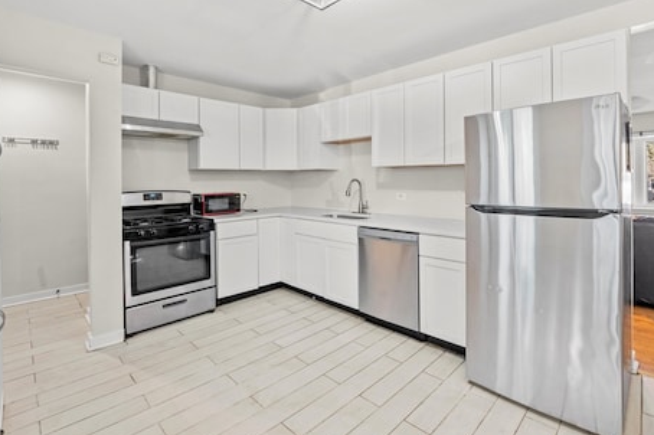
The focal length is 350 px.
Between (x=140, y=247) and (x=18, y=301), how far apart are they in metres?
1.84

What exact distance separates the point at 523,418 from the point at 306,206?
3465 mm

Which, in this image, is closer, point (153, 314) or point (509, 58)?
point (509, 58)

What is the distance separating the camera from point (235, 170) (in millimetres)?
4492

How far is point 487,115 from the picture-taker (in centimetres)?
201

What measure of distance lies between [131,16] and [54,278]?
3.04 meters

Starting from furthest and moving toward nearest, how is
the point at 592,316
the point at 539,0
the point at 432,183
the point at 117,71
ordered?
the point at 432,183, the point at 117,71, the point at 539,0, the point at 592,316

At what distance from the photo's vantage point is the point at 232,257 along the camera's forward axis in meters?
3.75

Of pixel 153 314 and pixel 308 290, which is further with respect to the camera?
pixel 308 290

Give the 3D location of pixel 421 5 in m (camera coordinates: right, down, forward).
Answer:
(0.66, -1.48, 2.24)

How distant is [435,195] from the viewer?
339cm

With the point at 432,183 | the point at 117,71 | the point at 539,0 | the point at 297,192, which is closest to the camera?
the point at 539,0

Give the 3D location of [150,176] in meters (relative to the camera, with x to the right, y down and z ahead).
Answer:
(-1.89, -0.47, 3.85)

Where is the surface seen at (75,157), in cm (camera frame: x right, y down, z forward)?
(-272, -68, 392)

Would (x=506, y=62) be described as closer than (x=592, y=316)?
No

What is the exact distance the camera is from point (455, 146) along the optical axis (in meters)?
2.86

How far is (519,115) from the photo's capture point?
1.88 metres

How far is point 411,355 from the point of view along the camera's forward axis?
2.70m

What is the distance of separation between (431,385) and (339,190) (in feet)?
8.52

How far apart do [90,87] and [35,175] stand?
164 cm

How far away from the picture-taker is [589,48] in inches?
82.4

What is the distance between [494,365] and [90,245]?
3.08m

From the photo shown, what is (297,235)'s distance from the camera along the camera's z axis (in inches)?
156
